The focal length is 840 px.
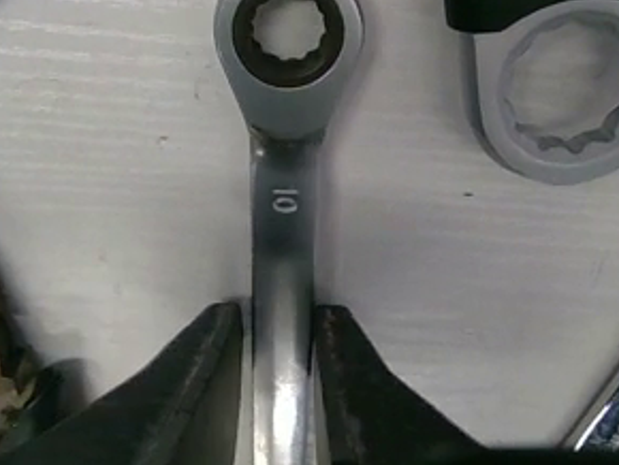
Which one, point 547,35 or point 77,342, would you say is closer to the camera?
point 547,35

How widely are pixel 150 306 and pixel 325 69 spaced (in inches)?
2.08

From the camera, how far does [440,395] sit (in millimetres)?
156

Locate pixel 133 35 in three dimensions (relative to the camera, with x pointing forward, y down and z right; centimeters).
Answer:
(12.5, -3.0, -2.6)

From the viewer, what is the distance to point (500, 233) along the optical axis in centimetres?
14.1

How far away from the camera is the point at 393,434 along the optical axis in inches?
3.41

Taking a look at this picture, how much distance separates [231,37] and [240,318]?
52 mm

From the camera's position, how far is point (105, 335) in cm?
14.8

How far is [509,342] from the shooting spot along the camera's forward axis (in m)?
0.151

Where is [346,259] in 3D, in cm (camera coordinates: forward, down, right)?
(14.3, 0.5, 0.6)

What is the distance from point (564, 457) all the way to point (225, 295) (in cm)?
11.4

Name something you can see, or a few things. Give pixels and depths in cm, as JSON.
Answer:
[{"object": "small silver ratchet wrench", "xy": [276, 158], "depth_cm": 13.0}]

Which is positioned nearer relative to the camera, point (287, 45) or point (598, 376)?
point (287, 45)

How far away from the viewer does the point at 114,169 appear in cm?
13.4

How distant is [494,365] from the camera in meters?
0.153

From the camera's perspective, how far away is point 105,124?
5.16 inches

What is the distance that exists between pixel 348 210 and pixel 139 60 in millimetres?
41
